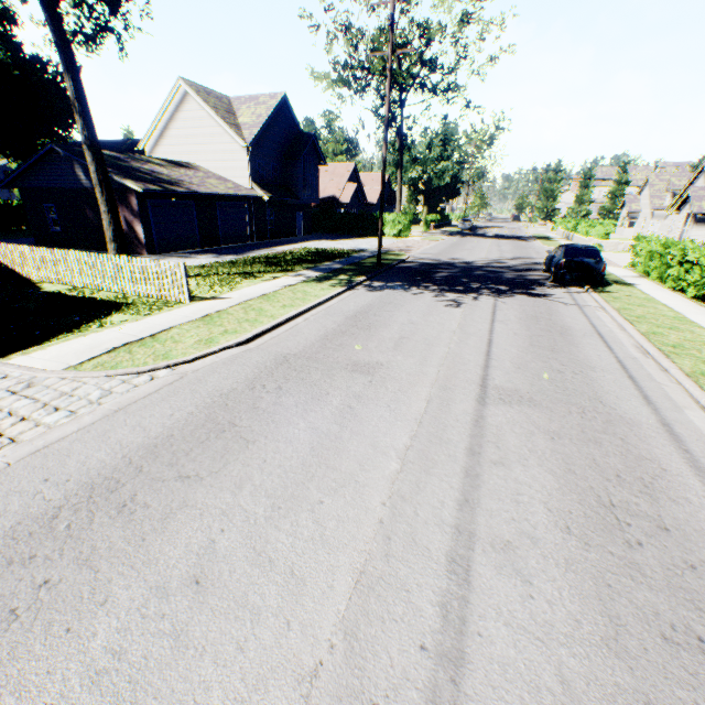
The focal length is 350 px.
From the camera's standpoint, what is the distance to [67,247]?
2256cm

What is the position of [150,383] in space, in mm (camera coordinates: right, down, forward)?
(-3564, 554, 6215)

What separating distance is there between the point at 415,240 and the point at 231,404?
31079 millimetres

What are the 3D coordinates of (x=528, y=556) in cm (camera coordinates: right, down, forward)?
(165, 192, 331)

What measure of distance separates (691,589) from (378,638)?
9.12 feet

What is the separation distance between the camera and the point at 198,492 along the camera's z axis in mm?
3934

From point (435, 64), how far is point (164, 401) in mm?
33179

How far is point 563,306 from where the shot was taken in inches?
477

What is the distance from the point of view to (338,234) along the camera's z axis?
128 ft

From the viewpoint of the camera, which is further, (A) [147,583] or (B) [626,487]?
(B) [626,487]

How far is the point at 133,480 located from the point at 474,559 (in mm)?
3767

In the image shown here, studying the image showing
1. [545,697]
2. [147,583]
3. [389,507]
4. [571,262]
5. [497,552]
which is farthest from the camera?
[571,262]

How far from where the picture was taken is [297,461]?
4.47 meters

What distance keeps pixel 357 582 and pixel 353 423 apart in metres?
2.40

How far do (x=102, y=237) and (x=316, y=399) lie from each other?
2226 centimetres

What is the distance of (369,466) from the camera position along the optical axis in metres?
4.41

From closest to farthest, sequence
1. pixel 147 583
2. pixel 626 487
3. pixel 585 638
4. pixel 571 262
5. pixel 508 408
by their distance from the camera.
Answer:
pixel 585 638, pixel 147 583, pixel 626 487, pixel 508 408, pixel 571 262

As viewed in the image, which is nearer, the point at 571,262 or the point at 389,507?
the point at 389,507

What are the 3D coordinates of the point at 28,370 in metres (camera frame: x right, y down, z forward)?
(-5.88, 0.33, 6.39)

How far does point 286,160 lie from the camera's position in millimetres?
31141

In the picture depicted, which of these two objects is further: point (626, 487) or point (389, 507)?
point (626, 487)

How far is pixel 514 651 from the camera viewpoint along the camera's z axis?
2.60 metres

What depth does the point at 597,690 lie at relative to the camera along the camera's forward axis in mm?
2404
